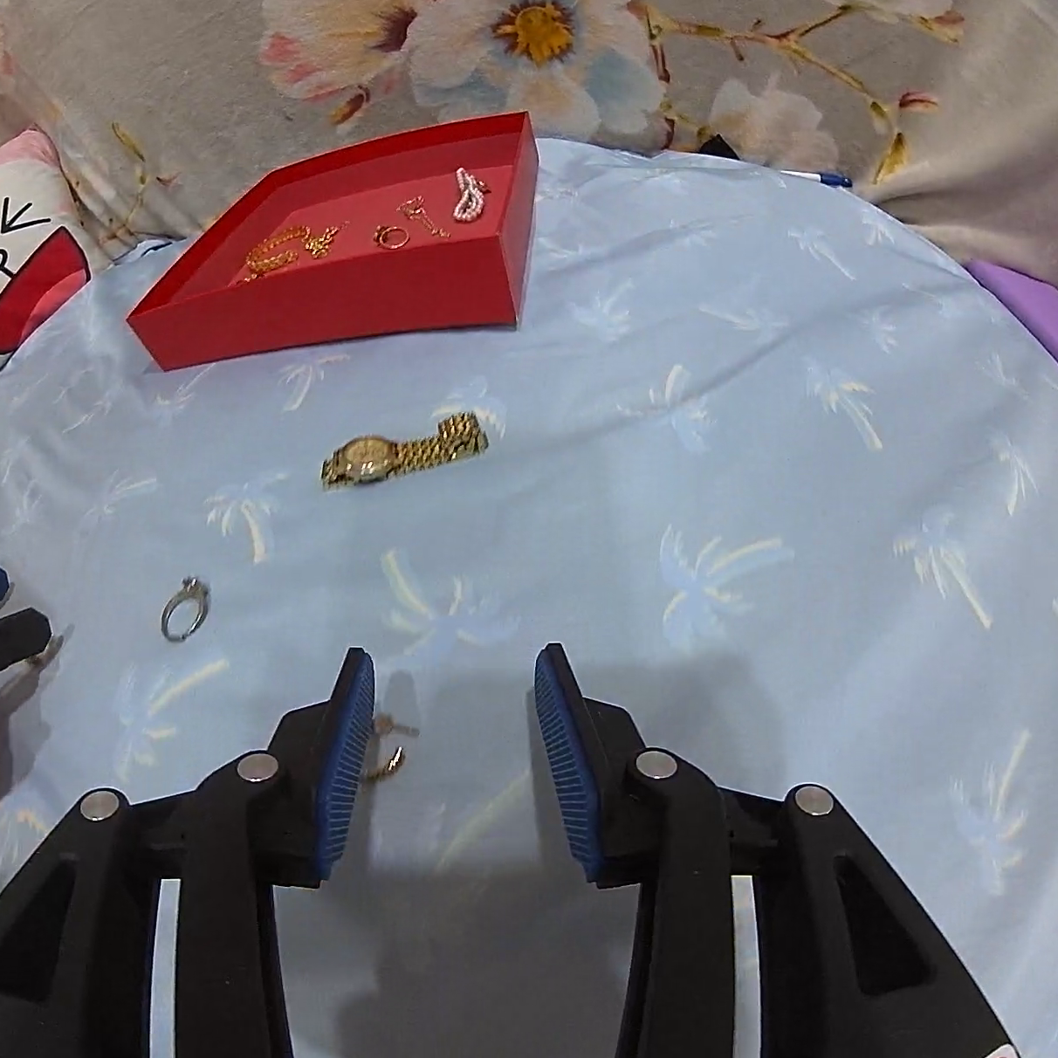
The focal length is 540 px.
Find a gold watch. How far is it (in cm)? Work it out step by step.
Position in the image: (369, 458)
Edge pixels: (322, 470), (482, 432)
Size in the image = sqrt((482 - 322)**2 + (470 - 432)**2) = 164 px
Physical size ~ 6.4 cm
Distance = focal length * physical size / size in the image = 540 * 6.4 / 164 = 21.1 cm
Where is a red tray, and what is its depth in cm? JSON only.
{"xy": [199, 312], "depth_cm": 27.0}
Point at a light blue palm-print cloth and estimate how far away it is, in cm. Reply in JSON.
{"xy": [810, 513], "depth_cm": 15.8}
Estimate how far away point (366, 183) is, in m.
0.408
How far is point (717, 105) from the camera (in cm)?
32.3
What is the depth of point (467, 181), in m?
0.338
